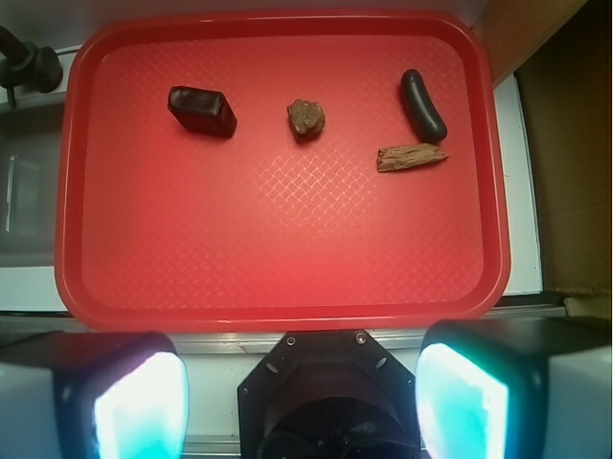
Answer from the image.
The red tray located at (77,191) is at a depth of 0.289 m.
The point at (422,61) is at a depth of 0.312 m.
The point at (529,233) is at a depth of 0.298 m.
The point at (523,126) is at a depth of 0.309 m.
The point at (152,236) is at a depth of 0.291 m.
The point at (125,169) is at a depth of 0.297 m.
